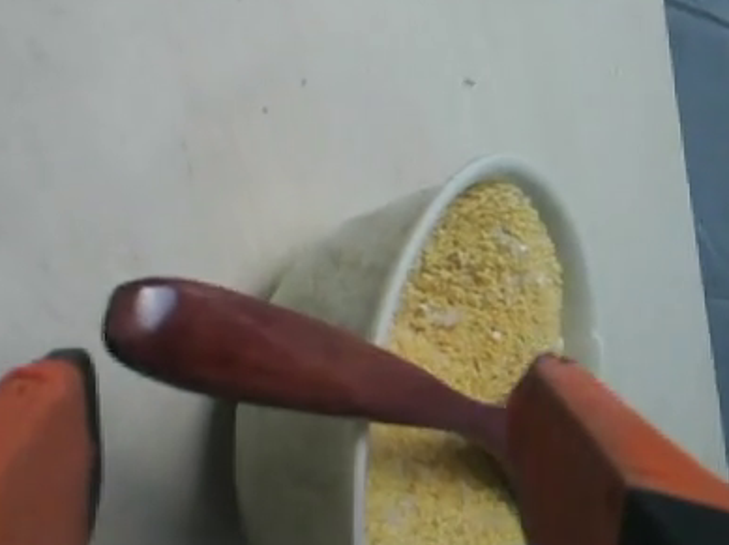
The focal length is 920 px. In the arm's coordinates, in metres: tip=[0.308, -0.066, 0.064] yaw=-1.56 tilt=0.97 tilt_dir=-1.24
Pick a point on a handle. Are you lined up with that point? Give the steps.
Handle: pixel (210, 339)
Spot straight below the gripper: (239, 395)
Offset right in the picture ≈ -0.006 m
Offset up in the picture ≈ 0.009 m
Picture right, in the arm's axes = (cos(yaw), sin(yaw)) = (cos(-1.56), sin(-1.56)) = (0.011, -1.000)
Picture up, in the arm's axes = (-sin(yaw), cos(yaw)) = (1.000, 0.011)
Move = offset right * picture right + offset up * picture up = -0.006 * (0.011, -1.000) + 0.009 * (1.000, 0.011) = (0.009, 0.006) m
Goal = tip + move = (0.308, -0.066) + (0.009, 0.006) = (0.317, -0.060) m
Length of the move = sqrt(0.009^2 + 0.006^2) = 0.011 m
Lined up (within 0.02 m)? 0.011 < 0.02, so yes
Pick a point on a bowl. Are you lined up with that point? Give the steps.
Bowl: pixel (298, 461)
Spot straight below the gripper: (239, 395)
Offset right in the picture ≈ 0.038 m
Offset up in the picture ≈ -0.026 m
Picture right, in the arm's axes = (cos(yaw), sin(yaw)) = (cos(-1.56), sin(-1.56)) = (0.011, -1.000)
Picture up, in the arm's axes = (-sin(yaw), cos(yaw)) = (1.000, 0.011)
Move = offset right * picture right + offset up * picture up = 0.038 * (0.011, -1.000) + (-0.026) * (1.000, 0.011) = (-0.026, -0.038) m
Goal = tip + move = (0.308, -0.066) + (-0.026, -0.038) = (0.282, -0.104) m
Length of the move = sqrt((-0.026)^2 + (-0.038)^2) = 0.046 m
Lined up (within 0.02 m)? 0.046 >= 0.02, so no
